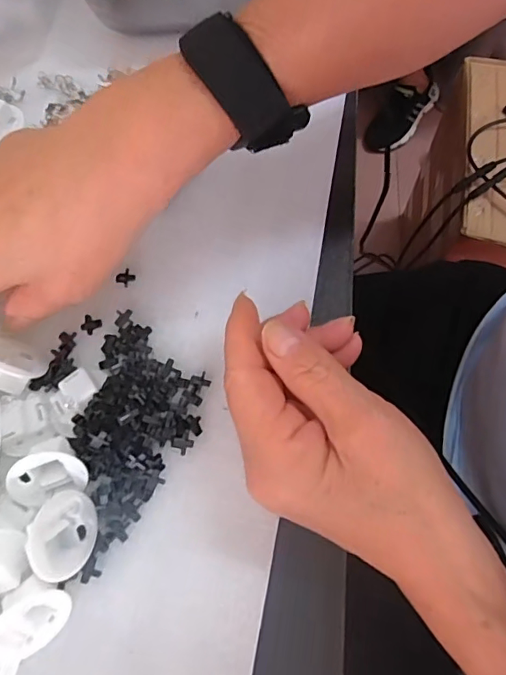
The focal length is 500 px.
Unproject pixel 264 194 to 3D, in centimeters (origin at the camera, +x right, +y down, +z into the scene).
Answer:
(0.7, -8.8, 29.6)

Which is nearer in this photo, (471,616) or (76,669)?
(471,616)

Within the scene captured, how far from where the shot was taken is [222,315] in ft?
0.937

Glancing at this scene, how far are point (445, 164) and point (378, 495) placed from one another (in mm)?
673

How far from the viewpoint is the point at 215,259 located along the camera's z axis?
0.293 metres

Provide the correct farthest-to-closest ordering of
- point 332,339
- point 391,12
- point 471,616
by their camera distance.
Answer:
1. point 332,339
2. point 471,616
3. point 391,12

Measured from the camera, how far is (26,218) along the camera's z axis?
0.659 feet

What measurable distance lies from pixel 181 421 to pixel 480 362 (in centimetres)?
24.3

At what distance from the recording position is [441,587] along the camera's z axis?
20.7cm

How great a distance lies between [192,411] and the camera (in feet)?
0.882

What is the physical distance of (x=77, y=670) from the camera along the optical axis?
9.88 inches

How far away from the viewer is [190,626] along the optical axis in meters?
0.250

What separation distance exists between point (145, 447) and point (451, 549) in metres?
0.143

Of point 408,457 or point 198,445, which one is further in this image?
point 198,445

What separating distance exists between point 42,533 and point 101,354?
3.25 inches

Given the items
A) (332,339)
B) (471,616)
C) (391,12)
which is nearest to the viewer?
(391,12)

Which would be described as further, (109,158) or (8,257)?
(8,257)

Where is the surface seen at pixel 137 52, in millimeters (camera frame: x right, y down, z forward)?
(-86, -210, 342)

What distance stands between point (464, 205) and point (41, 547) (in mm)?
550

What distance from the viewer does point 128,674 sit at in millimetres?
249

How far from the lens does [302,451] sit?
0.665 ft

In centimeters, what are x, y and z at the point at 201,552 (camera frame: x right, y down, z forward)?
(-2.2, 9.4, 25.6)

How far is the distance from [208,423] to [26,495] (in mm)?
85
